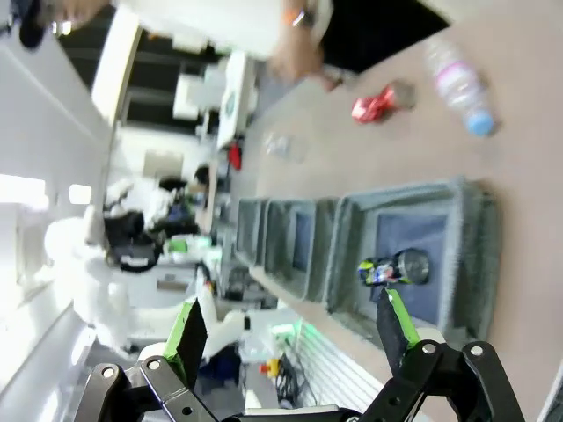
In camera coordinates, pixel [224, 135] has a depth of 7.4ft.
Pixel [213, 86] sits 15.4ft from the camera.
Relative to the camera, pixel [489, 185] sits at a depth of 1.1ft.
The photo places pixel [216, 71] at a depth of 14.8ft.
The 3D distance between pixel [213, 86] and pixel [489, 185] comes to 16.2ft.
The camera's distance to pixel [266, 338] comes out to 3.7ft.
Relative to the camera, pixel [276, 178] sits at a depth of 3.7ft.
